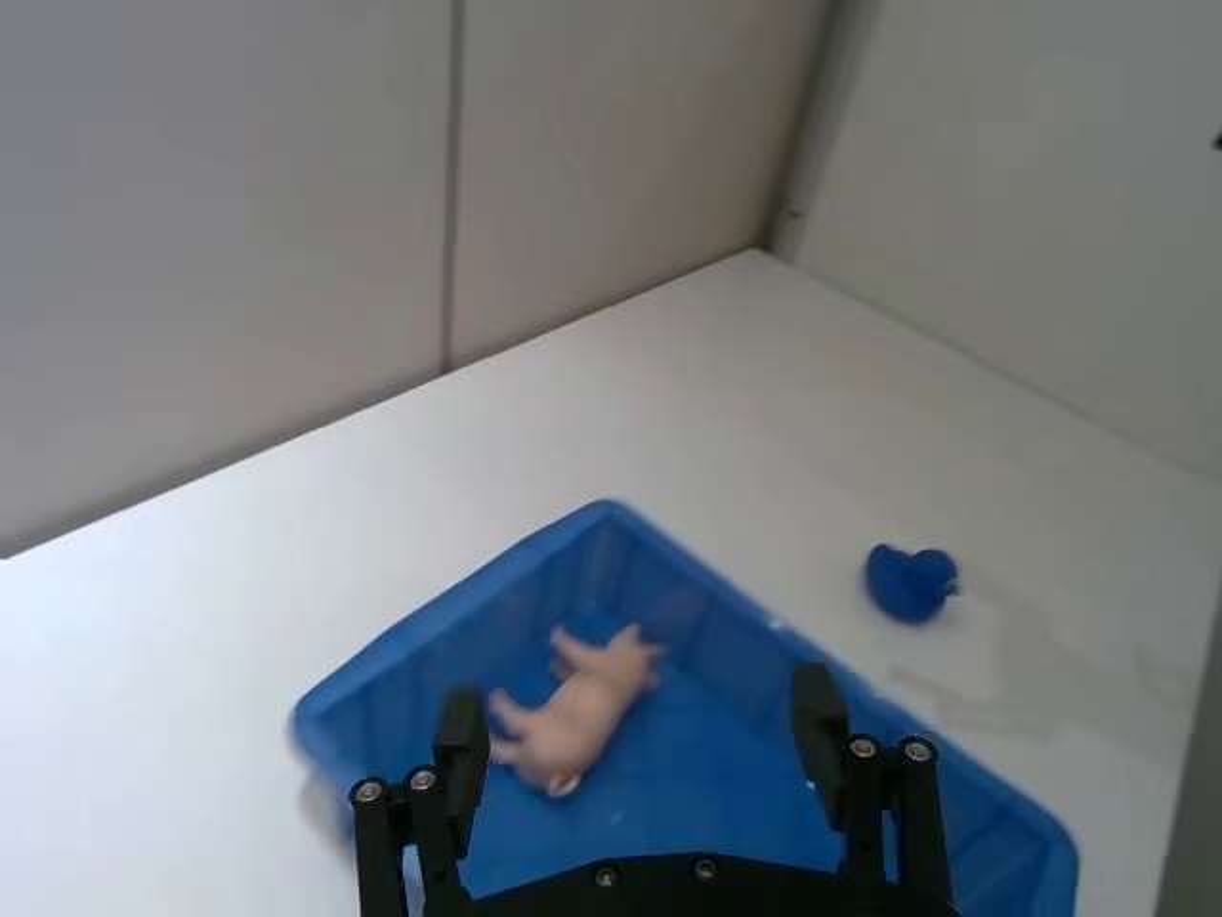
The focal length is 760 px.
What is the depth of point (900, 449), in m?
0.568
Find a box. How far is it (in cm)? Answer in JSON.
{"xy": [669, 593], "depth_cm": 35.7}
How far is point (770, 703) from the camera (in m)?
0.343
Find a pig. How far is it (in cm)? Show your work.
Location: (571, 707)
Edge pixels: (512, 768), (621, 630)
Size in the image = sqrt((621 - 512)^2 + (768 - 630)^2) = 176 px
Real size: about 8.1 cm
Distance from the camera = focal length * real size / size in the image = 760 * 8.1 / 176 = 35.0 cm
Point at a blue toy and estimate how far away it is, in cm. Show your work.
Location: (909, 581)
Edge pixels: (866, 582), (957, 590)
Size in the image = sqrt((957 - 866)^2 + (590 - 582)^2) = 91 px
Real size: about 4.9 cm
Distance from the camera = focal length * real size / size in the image = 760 * 4.9 / 91 = 40.9 cm
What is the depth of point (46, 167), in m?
0.296
